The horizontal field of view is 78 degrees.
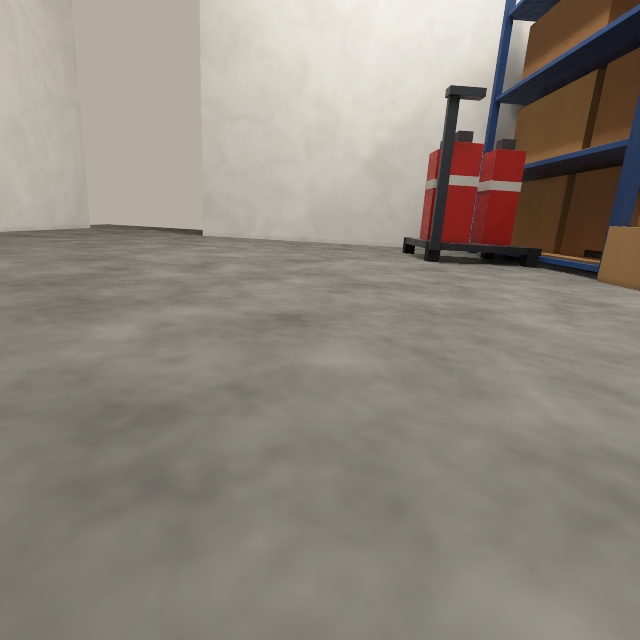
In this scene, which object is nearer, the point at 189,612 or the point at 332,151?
the point at 189,612

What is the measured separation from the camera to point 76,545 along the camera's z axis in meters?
0.338

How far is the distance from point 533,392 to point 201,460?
591 millimetres

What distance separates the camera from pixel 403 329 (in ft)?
3.606

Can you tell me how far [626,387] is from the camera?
772 mm

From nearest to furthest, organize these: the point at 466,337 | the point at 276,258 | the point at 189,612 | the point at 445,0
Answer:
the point at 189,612 → the point at 466,337 → the point at 276,258 → the point at 445,0

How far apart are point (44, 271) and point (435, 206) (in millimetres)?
2618

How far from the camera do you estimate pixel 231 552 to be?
34.0cm

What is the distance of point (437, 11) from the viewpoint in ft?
14.326

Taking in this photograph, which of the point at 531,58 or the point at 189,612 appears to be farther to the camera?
the point at 531,58

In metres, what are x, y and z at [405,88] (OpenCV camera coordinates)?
(0.990, -2.680, 4.550)

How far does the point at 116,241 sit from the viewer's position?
10.982 feet

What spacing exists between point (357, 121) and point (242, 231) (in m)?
1.890

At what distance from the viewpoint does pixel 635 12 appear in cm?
245.7

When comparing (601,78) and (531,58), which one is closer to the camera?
(601,78)

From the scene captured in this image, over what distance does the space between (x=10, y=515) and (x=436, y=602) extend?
385 millimetres

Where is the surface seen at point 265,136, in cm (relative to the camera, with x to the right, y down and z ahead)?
(-64.3, -216.4, 463.5)

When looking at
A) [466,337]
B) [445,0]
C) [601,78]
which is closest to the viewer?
[466,337]

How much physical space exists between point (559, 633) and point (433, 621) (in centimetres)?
9.2

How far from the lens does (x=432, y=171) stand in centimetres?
361.1

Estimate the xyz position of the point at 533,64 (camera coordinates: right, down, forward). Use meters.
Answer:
(2.162, -2.587, 3.980)

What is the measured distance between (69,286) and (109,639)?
1.400 meters

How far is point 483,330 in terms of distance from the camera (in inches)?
44.94
